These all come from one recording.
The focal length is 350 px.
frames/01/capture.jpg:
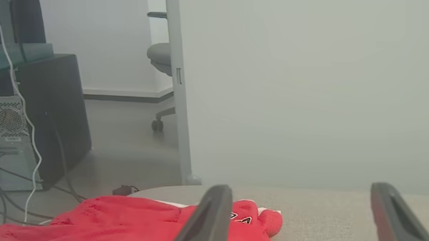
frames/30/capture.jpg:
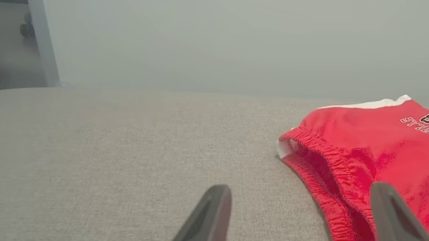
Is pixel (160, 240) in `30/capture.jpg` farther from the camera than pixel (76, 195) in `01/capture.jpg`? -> no
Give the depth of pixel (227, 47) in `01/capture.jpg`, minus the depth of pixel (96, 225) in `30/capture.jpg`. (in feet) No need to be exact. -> 2 ft
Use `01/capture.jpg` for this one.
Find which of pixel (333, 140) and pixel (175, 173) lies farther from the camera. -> pixel (175, 173)
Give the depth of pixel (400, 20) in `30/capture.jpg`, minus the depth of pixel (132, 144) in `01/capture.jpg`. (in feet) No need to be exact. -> -5 ft
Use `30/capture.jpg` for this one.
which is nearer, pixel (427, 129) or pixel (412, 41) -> pixel (427, 129)
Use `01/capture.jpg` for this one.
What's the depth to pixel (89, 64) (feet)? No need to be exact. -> 10 ft
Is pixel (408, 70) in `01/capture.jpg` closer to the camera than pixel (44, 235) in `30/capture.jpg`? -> no
